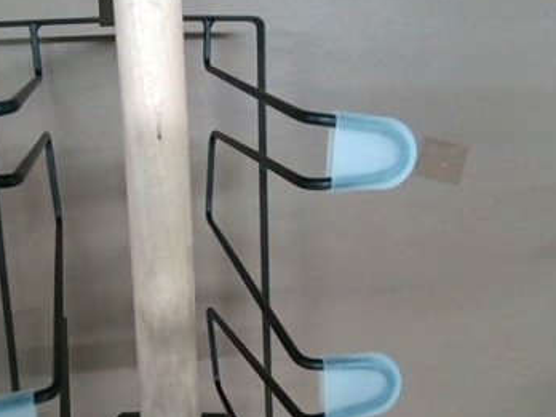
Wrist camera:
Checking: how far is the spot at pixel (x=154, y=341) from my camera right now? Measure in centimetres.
around 13.5 centimetres
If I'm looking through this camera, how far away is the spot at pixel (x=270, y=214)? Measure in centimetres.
around 35.6 centimetres
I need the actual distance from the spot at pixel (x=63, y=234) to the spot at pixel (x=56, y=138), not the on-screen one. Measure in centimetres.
around 5.2 centimetres
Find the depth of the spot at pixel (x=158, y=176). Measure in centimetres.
around 12.9 centimetres
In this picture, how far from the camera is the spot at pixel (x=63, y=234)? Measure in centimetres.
around 32.6 centimetres
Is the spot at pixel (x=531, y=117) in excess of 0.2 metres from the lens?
yes
